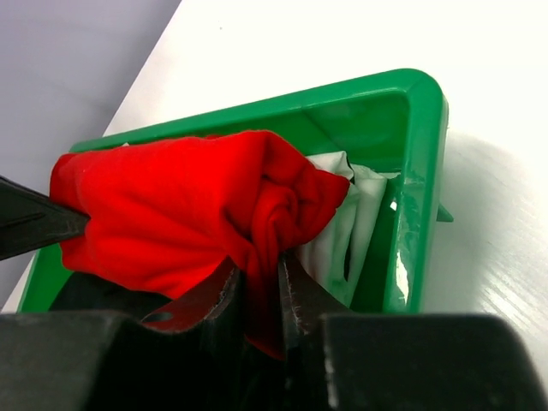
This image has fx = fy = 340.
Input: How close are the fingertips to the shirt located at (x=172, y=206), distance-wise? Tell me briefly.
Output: The shirt located at (x=172, y=206) is 43 millimetres away.
